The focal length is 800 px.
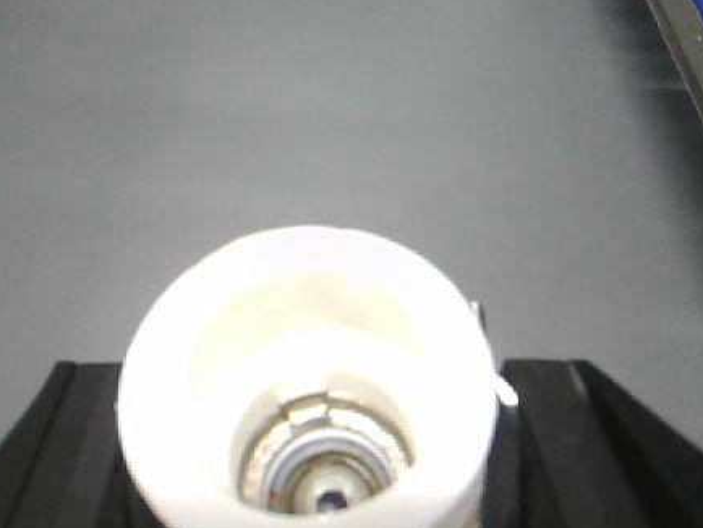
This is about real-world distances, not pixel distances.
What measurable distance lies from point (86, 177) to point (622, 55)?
127.2 cm

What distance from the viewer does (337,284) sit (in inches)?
4.44

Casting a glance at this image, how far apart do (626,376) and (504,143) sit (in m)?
0.58

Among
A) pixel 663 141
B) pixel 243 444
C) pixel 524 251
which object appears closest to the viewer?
pixel 243 444

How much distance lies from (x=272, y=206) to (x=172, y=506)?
1487 millimetres

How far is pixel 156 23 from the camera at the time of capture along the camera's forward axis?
1.88 meters

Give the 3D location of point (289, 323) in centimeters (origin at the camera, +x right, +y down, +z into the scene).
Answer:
(-0.9, 0.8, 11.4)

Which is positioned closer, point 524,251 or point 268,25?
point 524,251

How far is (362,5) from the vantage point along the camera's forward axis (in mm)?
1975

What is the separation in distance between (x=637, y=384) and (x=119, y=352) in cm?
85.0

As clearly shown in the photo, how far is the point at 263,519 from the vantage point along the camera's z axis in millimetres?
92

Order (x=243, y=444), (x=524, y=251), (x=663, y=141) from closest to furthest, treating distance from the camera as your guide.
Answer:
(x=243, y=444) < (x=524, y=251) < (x=663, y=141)

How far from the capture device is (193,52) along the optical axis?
182.4cm

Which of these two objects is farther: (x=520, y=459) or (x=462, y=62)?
(x=462, y=62)

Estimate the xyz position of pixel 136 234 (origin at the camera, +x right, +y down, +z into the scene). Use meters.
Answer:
(-0.405, -0.057, 1.502)

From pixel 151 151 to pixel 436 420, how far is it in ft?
5.27

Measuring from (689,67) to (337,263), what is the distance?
5.009 ft

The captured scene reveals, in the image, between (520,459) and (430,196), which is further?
(430,196)

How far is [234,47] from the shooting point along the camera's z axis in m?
1.84

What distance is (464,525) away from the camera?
9.5 centimetres

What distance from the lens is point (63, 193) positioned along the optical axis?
154.7cm

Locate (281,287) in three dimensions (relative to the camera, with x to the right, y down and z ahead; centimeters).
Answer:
(-1.0, 0.3, 11.2)

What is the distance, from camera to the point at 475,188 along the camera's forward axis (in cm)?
163.7
